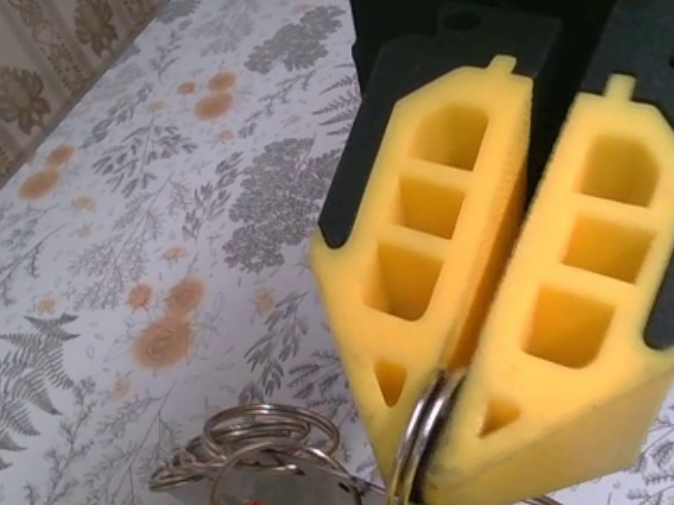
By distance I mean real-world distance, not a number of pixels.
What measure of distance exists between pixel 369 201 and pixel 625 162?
3.8cm

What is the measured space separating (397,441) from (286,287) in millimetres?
401

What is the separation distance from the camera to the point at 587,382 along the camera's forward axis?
0.082 m

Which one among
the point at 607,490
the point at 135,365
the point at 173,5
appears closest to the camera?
the point at 607,490

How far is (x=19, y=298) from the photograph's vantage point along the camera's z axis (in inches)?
21.65

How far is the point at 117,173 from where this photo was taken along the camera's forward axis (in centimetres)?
63.3

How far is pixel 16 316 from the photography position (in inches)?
21.08

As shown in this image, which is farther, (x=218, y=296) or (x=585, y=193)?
(x=218, y=296)

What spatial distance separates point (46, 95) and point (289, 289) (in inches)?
17.26

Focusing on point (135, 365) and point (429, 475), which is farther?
point (135, 365)

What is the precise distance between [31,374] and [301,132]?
0.300 meters

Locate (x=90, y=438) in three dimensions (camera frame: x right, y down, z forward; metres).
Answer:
(-0.163, 0.123, 0.438)

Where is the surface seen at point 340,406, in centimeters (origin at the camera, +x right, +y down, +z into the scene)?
(0.2, 9.7, 40.8)

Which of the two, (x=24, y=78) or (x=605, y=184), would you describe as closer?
(x=605, y=184)

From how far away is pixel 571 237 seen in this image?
0.092m

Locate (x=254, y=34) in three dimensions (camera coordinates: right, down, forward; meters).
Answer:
(-0.089, -0.237, 0.750)

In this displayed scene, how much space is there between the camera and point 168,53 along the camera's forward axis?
30.24 inches

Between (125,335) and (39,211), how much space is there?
0.652 feet

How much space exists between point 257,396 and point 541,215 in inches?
14.18

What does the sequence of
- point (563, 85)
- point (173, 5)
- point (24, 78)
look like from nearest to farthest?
1. point (563, 85)
2. point (24, 78)
3. point (173, 5)

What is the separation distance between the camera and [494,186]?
3.75 inches

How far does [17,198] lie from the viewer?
0.646 m

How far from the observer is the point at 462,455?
0.274 ft
